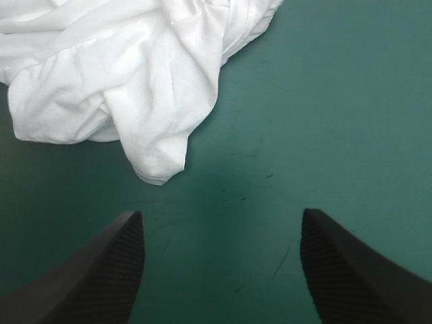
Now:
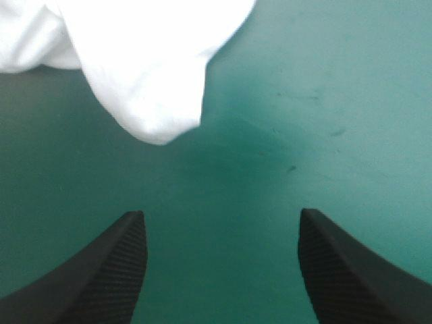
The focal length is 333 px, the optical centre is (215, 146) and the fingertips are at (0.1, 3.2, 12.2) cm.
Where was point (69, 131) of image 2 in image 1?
[99, 181]
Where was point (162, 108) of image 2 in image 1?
[162, 160]
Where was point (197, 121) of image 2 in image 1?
[183, 166]
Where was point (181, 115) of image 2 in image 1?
[174, 163]
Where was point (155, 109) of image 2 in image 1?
[158, 160]
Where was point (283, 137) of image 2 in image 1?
[236, 179]
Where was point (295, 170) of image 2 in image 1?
[245, 200]
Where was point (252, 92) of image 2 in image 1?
[216, 153]
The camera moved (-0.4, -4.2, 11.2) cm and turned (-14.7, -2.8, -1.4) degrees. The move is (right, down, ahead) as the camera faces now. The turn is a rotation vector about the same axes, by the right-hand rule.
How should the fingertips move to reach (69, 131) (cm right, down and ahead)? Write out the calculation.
In image 1: (99, 181)
Lens distortion: small
Without the rotation = (99, 181) rotated by (14.7, 2.8, 1.4) degrees = (117, 93)
Parallax in x = 117 - 69 = 48 px
Pixels from centre = 117 - 215 = -98 px
Depth = (focal length * move right - pixels from centre * move ahead) / parallax = (333 * (-0.4) - (-98) * 11.2) / 48 = (-133.2 - (-1097.6)) / 48 = 964.4 / 48 = 20.1 cm
Right of the camera = (x - centre x) * depth / focal length = (69 - 215) * 20.1 / 333 = -8.8 cm
Down from the camera = (y - centre y) * depth / focal length = (131 - 146) * 20.1 / 333 = -0.9 cm
Offset = (right, down, depth) - fingertips = (-8.8, -0.9, 20.1) - (0.1, 3.2, 12.2) = (-8.9, -4.1, 7.9) cm
Would the fingertips close on that exact spot? no
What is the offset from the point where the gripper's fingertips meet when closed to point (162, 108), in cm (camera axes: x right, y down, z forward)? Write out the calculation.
In image 1: (162, 160)
Lens distortion: small
Without the rotation = (162, 160) rotated by (14.7, 2.8, 1.4) degrees = (178, 72)
Parallax in y = 72 - 108 = -36 px
Pixels from centre = 72 - 146 = -74 px
Depth = (focal length * move down - pixels from centre * move ahead) / parallax = (333 * (-4.2) - (-74) * 11.2) / (-36) = (-1398.6 - (-828.8)) / (-36) = -569.8 / (-36) = 15.8 cm
Right of the camera = (x - centre x) * depth / focal length = (162 - 215) * 15.8 / 333 = -2.5 cm
Down from the camera = (y - centre y) * depth / focal length = (108 - 146) * 15.8 / 333 = -1.8 cm
Offset = (right, down, depth) - fingertips = (-2.5, -1.8, 15.8) - (0.1, 3.2, 12.2) = (-2.6, -5.0, 3.6) cm
Would the fingertips close on that exact spot? no
